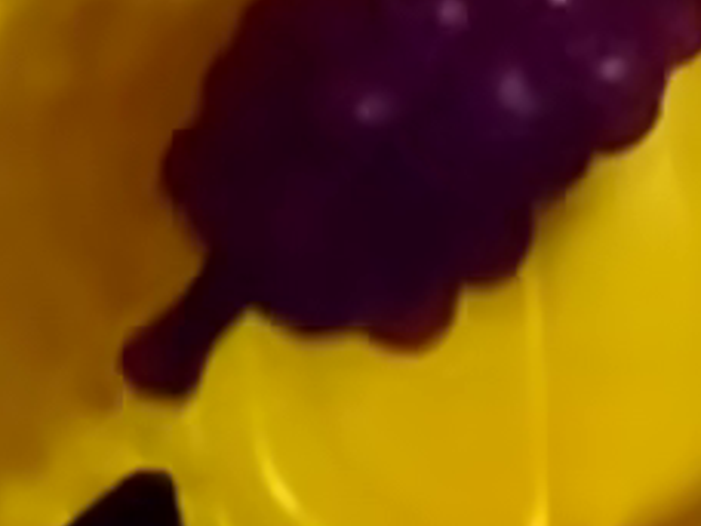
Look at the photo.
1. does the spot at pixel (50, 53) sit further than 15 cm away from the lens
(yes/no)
yes
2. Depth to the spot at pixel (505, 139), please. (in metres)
about 0.189 m
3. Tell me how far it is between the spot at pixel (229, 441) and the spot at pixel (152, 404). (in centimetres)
about 3.3 cm
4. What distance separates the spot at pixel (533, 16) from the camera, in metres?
about 0.183 m
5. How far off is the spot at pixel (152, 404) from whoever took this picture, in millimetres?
about 234 mm
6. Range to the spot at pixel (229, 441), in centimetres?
about 26.3 cm
